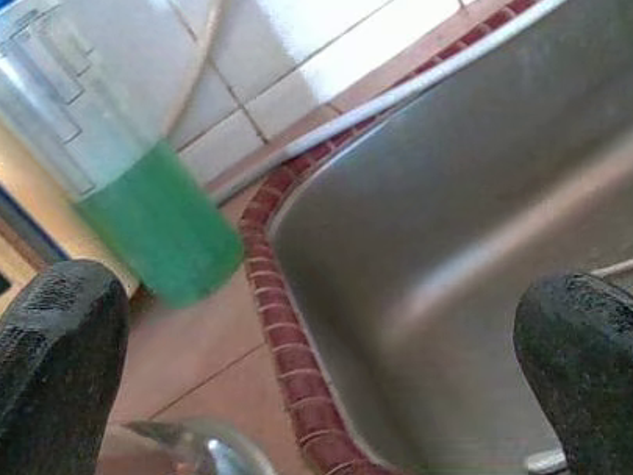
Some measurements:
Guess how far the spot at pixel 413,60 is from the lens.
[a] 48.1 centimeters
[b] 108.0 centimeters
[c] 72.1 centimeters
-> a
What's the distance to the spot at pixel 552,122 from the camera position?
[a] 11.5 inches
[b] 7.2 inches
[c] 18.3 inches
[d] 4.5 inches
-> c
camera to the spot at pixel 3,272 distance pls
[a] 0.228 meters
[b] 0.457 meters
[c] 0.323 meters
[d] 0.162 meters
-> c
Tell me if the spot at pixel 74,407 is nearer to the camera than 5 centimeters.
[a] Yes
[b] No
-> b
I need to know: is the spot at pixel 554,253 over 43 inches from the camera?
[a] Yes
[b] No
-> b
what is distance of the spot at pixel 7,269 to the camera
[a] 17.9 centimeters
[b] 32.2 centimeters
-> b
